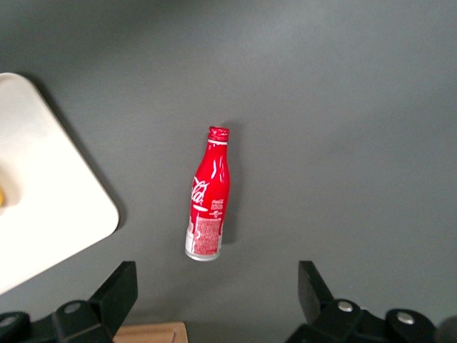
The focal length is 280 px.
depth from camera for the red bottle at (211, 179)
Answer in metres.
Its depth is about 0.351 m.
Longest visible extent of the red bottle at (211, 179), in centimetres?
Approximately 17.7 cm.
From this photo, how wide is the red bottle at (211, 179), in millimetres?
It measures about 48 mm.
